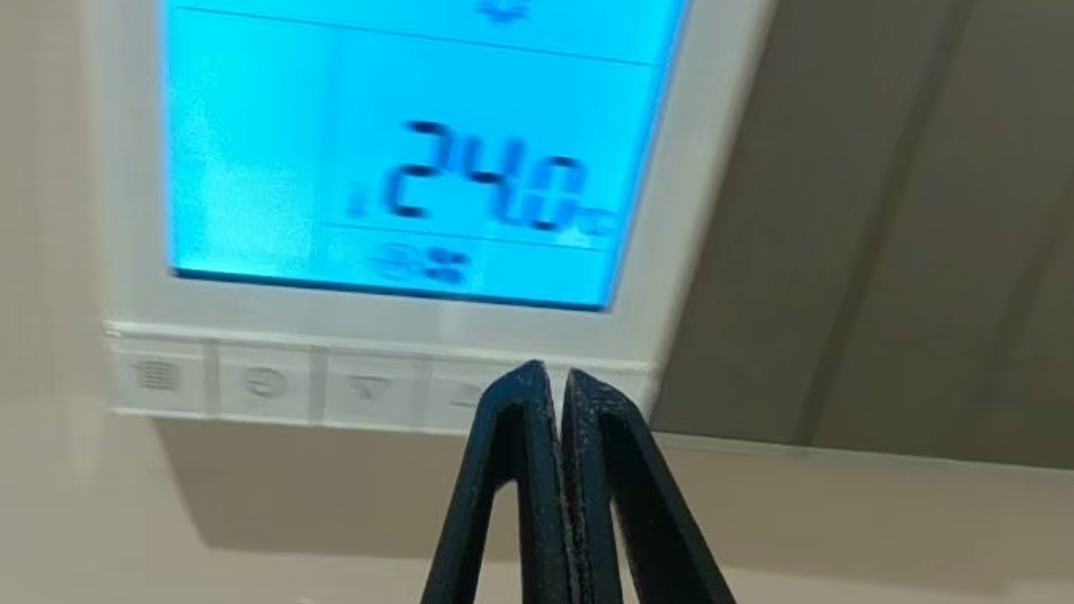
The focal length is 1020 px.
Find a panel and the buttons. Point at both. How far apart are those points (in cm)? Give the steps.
Panel: pixel (427, 105), depth: about 13.4 cm
Buttons: pixel (369, 392), depth: about 15.9 cm
Offset in the image plane: about 3.8 cm
Depth offset = 15.9 - 13.4 = 2.5 cm
Total distance = sqrt(offset in the image plane^2 + depth offset^2) = sqrt(3.8^2 + 2.5^2) = 4.5 cm
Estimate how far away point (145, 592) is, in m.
0.20
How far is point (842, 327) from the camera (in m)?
0.16
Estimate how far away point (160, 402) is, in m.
0.15
